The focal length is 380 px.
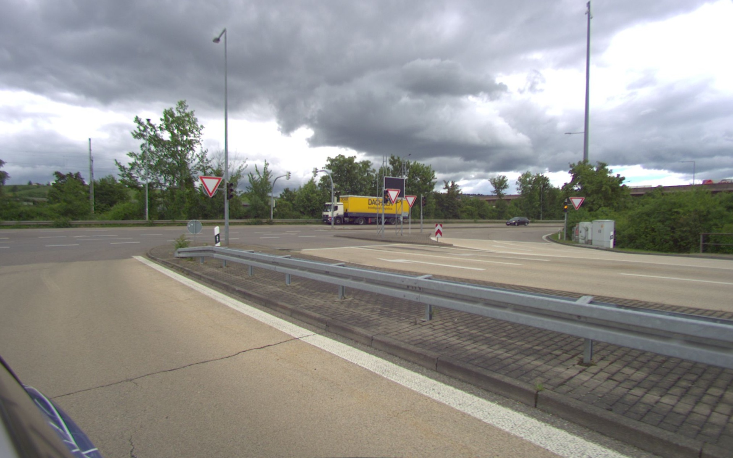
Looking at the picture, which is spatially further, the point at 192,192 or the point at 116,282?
the point at 192,192

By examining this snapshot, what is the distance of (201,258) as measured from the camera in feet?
39.8

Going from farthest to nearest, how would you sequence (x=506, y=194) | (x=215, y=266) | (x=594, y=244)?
(x=506, y=194), (x=594, y=244), (x=215, y=266)

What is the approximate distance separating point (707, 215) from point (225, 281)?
1022 inches

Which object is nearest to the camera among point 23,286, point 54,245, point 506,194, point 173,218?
point 23,286

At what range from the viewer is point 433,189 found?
68.1m

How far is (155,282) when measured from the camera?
9508 millimetres

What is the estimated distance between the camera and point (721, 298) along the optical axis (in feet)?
21.7

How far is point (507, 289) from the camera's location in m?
7.20

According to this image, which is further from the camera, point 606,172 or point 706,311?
point 606,172

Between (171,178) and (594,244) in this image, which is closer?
(594,244)

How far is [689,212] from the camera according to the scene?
2134 centimetres

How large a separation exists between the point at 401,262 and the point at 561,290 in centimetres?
625

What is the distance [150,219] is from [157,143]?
8.63 m

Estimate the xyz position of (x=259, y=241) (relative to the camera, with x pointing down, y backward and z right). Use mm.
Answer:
(878, -24555, -6503)

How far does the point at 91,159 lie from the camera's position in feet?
147

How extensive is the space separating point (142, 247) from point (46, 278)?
33.5 feet

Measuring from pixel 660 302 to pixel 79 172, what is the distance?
6578cm

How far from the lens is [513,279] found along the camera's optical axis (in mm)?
9161

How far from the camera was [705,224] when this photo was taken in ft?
67.5

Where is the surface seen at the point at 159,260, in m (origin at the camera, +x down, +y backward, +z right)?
(1.17, -13.83, -7.31)

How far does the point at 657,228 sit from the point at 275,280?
23507 millimetres

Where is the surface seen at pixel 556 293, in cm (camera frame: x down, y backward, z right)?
(111, -660, 338)
